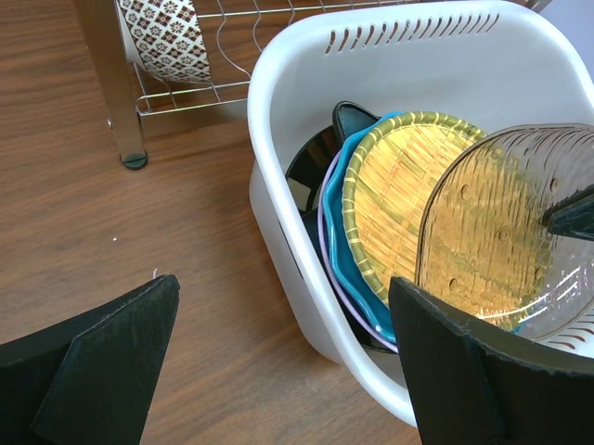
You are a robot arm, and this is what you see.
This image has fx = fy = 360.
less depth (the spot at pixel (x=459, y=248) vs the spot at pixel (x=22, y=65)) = The spot at pixel (x=459, y=248)
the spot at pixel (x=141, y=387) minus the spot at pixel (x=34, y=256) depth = -7 in
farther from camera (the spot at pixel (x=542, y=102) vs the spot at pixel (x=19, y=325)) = The spot at pixel (x=542, y=102)
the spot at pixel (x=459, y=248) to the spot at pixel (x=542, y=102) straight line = 10 in
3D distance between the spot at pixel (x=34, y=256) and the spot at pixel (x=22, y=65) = 7 in
